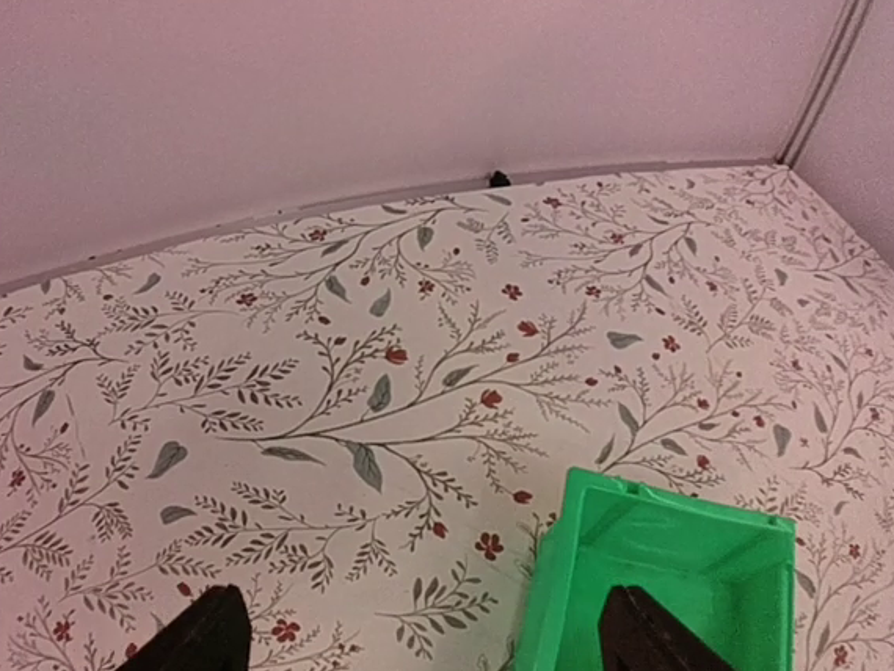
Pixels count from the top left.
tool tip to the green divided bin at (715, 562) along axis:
12.9 centimeters
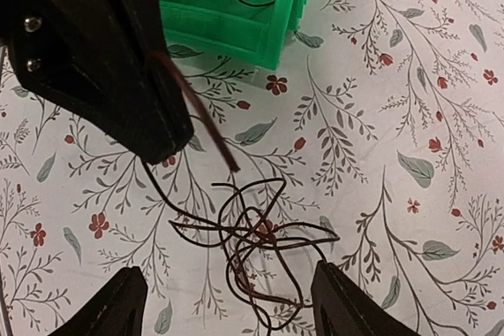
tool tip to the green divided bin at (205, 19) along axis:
14.6 centimeters
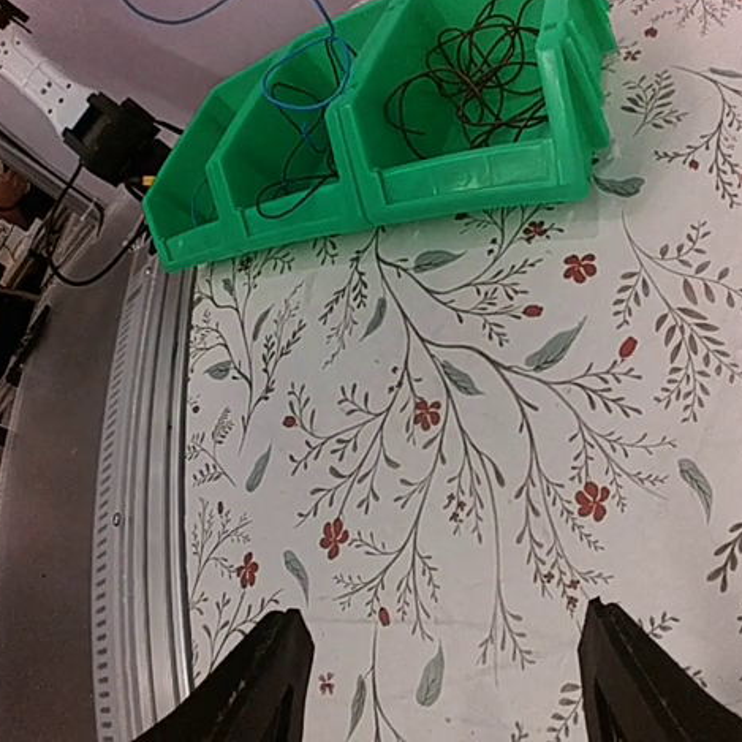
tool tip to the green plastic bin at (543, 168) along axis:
17.3 centimeters
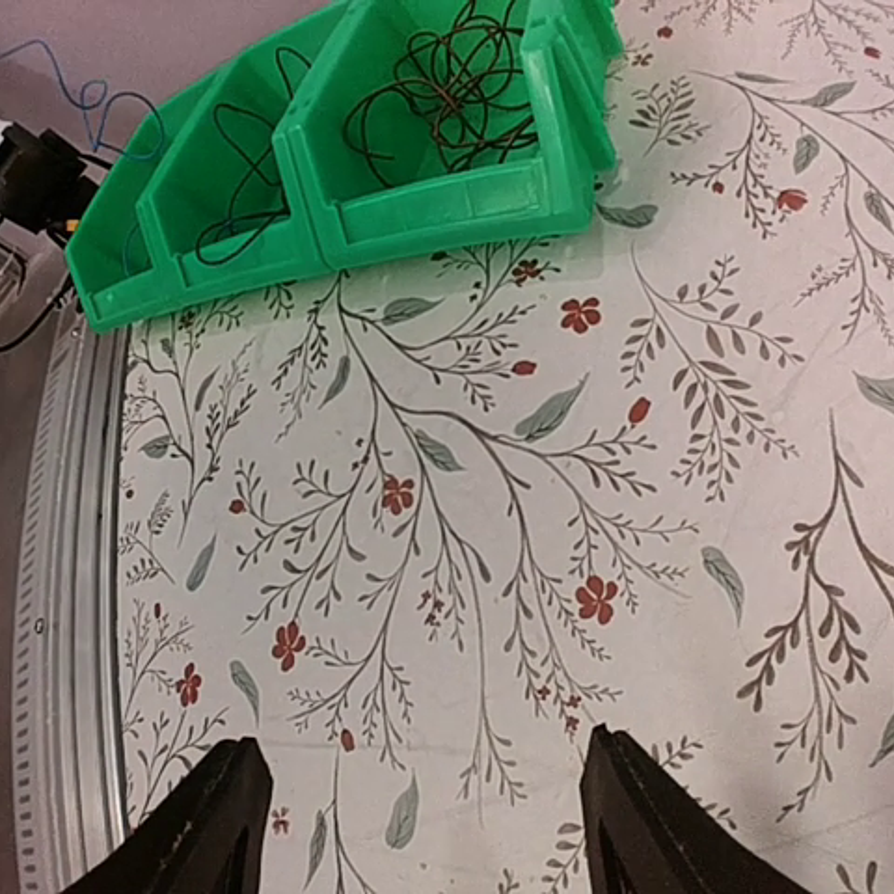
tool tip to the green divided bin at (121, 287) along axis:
32.5 centimeters
